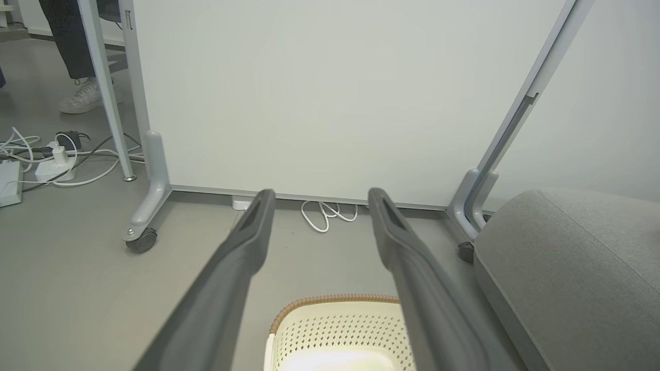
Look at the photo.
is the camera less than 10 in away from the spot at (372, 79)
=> No.
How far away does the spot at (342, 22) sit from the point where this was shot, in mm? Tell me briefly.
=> In this image, the depth of the spot at (342, 22) is roughly 555 mm.
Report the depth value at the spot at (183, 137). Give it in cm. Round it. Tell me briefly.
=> The spot at (183, 137) sits 66 cm from the camera.
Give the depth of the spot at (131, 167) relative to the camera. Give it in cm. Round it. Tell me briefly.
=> The spot at (131, 167) lies at roughly 83 cm from the camera.
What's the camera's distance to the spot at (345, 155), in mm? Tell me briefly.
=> The camera is separated from the spot at (345, 155) by 741 mm.
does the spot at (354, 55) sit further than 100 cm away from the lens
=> No.
